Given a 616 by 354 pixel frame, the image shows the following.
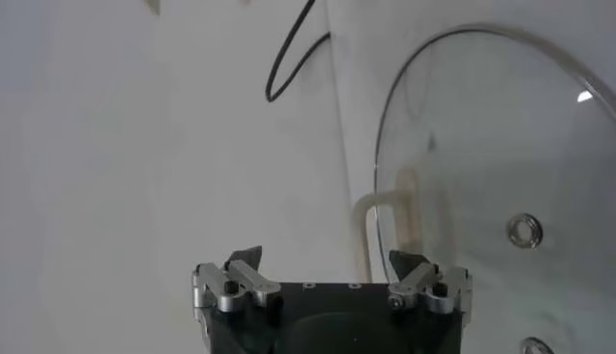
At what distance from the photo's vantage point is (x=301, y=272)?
494mm

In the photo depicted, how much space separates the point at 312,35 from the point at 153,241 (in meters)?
0.405

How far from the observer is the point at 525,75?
5.59 inches

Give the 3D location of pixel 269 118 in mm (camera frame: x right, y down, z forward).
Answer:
(-64, -93, 496)

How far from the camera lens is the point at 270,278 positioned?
491 mm

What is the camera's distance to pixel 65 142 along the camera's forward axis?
0.455m

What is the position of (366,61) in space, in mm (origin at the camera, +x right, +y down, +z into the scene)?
(64, -132, 356)

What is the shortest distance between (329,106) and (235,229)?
0.798 ft

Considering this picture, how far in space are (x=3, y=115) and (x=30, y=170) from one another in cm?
8.5

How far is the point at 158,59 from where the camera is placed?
0.470m

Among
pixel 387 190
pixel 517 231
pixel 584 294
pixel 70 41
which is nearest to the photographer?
pixel 584 294

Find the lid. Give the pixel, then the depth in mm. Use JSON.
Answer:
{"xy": [481, 164], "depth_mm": 178}

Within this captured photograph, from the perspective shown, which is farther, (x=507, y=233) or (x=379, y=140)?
(x=379, y=140)

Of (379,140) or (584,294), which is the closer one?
(584,294)

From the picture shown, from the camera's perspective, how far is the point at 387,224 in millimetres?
337

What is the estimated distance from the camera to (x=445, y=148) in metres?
0.214

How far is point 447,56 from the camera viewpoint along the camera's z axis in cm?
19.8

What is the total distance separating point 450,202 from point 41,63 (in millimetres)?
565
